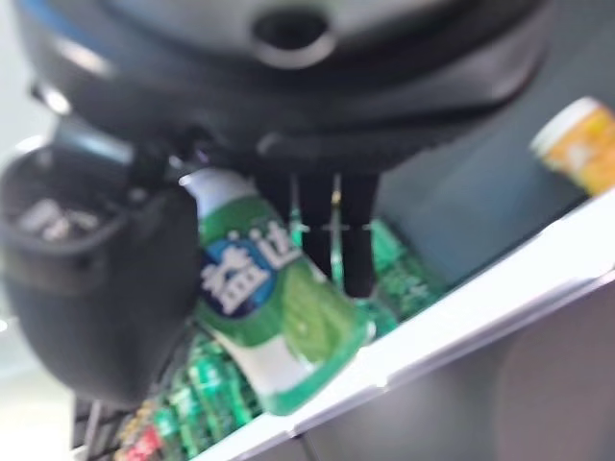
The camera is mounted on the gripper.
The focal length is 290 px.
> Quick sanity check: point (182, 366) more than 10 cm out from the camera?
nope
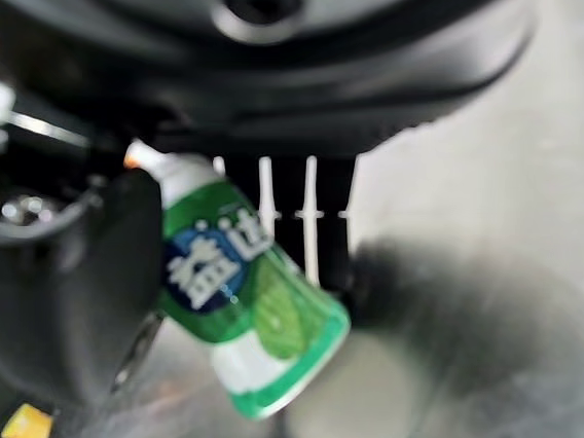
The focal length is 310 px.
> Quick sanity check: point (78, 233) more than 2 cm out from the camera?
yep
